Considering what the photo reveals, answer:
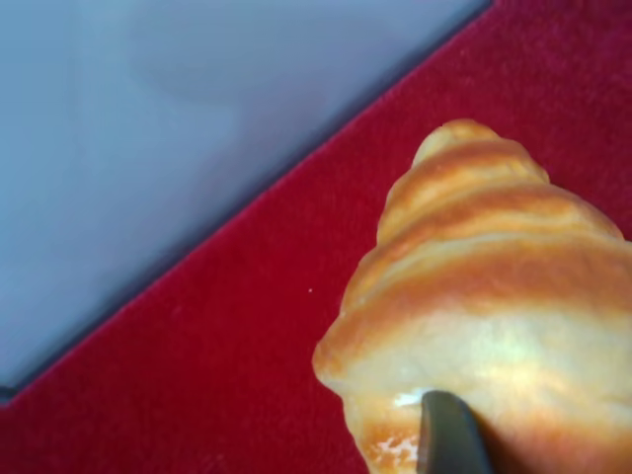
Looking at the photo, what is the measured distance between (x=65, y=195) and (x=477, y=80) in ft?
0.52

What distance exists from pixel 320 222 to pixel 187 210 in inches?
2.02

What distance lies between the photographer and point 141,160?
19.9cm

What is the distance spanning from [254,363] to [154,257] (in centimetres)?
6.2

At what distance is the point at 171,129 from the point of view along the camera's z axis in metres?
0.20

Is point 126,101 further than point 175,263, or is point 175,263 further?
point 175,263

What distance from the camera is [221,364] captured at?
202 millimetres

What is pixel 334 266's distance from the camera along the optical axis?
0.21m

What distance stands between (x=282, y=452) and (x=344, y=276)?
0.199ft

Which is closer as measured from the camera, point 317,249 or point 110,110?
point 110,110

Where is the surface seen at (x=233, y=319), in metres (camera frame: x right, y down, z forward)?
(-0.034, 0.026, 0.209)

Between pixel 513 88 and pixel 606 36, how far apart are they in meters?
0.04

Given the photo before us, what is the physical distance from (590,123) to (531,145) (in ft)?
0.07

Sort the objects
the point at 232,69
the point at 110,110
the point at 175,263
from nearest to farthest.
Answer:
the point at 110,110 → the point at 232,69 → the point at 175,263

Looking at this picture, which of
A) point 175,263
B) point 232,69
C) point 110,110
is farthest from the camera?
point 175,263

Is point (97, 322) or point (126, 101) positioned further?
point (97, 322)

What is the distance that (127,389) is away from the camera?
8.01 inches

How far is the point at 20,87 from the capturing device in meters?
0.16

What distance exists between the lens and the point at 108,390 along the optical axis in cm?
20.4

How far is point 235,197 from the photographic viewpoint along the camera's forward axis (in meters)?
0.24

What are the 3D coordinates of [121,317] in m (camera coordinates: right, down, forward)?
(-0.075, 0.026, 0.215)

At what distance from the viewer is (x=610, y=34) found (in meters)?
0.24

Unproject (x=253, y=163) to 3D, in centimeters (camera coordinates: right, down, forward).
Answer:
(-3.0, -3.2, 23.4)
